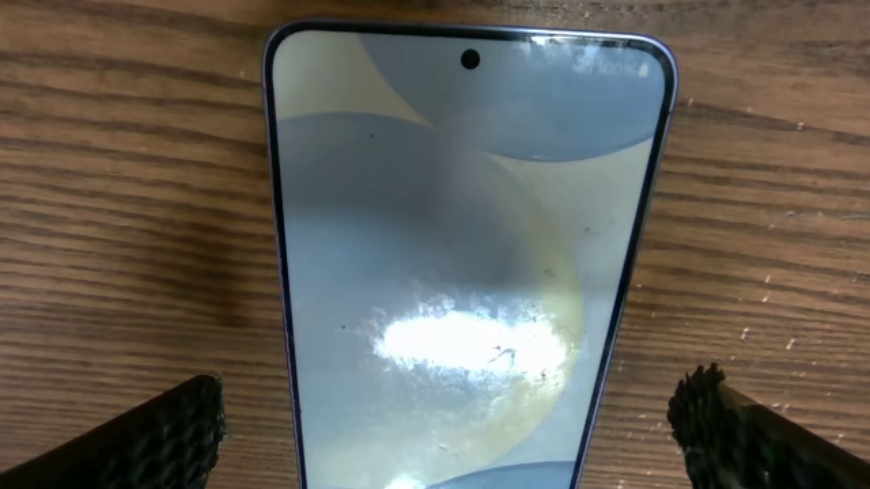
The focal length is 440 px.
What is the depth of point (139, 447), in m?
0.07
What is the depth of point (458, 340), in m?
0.11
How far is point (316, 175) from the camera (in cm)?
9.6
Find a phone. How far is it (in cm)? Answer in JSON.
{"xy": [466, 137], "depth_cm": 9.3}
